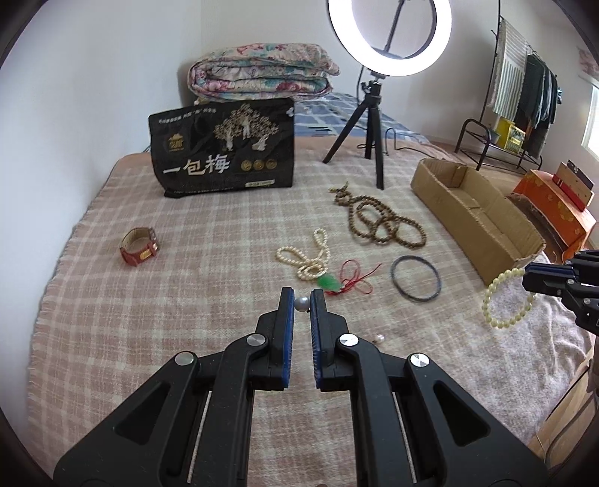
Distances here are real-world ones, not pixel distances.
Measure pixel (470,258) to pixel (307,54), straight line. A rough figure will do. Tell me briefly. I'd say 107cm.
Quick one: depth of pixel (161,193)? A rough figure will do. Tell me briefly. 36cm, roughly.
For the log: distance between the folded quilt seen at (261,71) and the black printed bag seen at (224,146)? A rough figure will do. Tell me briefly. About 85cm apart.
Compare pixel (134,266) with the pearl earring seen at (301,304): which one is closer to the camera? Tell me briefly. The pearl earring seen at (301,304) is nearer.
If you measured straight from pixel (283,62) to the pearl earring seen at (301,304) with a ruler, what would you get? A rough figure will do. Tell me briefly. It's about 112cm.
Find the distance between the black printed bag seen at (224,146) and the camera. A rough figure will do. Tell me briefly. 33cm or so.
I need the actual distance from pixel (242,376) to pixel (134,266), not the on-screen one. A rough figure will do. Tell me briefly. It comes to 26cm.
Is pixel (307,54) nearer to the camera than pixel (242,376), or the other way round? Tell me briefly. Pixel (242,376) is in front.
